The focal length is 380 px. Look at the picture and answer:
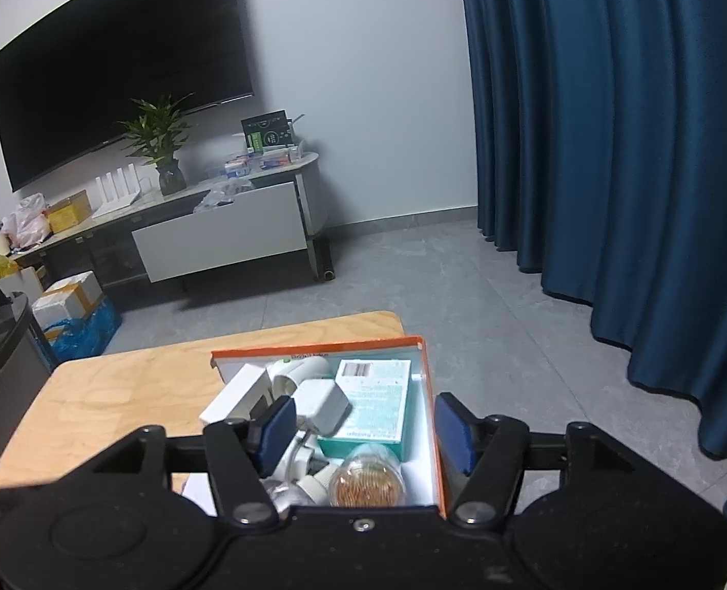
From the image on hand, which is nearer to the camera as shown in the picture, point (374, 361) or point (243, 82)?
point (374, 361)

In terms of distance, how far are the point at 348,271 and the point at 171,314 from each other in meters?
0.723

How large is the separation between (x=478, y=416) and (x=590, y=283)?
578mm

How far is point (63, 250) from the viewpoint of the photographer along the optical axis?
4.005 feet

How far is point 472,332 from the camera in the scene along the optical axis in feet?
3.439

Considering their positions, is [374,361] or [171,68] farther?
[171,68]

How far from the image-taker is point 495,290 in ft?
4.017

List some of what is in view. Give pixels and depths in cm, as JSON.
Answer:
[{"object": "TV", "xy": [116, 65], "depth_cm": 112.1}, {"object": "toothpick jar", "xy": [367, 484], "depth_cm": 21.9}, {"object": "blue bag", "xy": [90, 333], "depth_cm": 115.0}, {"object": "plant", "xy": [157, 141], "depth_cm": 119.6}]

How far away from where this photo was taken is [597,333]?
0.920 meters

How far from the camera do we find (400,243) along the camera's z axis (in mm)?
1620

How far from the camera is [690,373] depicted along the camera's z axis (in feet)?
2.075

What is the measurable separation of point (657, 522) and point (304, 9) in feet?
5.539

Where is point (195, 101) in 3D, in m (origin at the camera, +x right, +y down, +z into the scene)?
(-0.666, -0.779, 1.280)

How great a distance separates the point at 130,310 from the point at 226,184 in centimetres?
76.1

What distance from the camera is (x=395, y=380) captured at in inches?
13.30

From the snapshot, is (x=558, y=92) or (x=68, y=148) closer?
(x=558, y=92)

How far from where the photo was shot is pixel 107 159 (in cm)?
135.2

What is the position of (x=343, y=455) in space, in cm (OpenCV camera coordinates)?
(-1.7, 13.2, 29.4)
